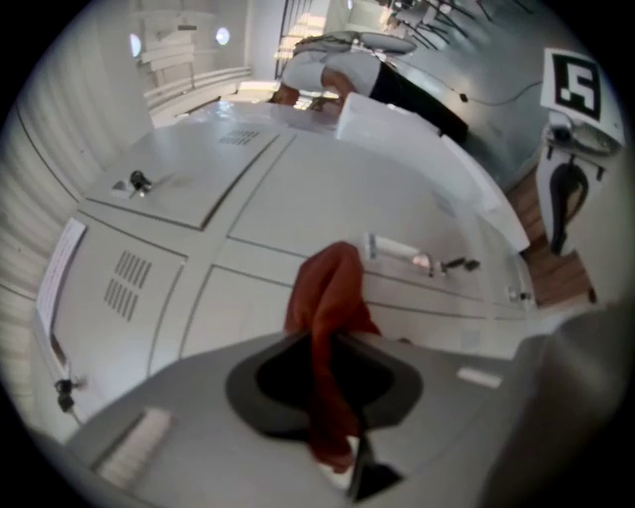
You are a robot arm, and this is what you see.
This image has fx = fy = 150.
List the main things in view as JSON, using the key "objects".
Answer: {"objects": ["red-brown cloth", "gripper", "locker doors", "keys", "black and white square marker", "person", "chairs"]}
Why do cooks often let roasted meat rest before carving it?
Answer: Resting helps the meat keep its juices when it is cut.
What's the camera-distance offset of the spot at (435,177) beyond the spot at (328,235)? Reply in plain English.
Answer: The gap is 172 mm.
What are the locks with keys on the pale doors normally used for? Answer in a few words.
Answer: Keeping the doors locked
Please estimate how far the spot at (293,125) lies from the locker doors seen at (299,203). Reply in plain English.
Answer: 442 mm
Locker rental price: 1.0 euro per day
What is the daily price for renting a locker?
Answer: Renting a locker costs 1.0 euro per day.
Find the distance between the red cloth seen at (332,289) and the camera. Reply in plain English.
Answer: Depth: 107 mm.
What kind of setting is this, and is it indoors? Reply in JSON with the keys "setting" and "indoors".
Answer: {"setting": "room with pale lockers", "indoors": true}
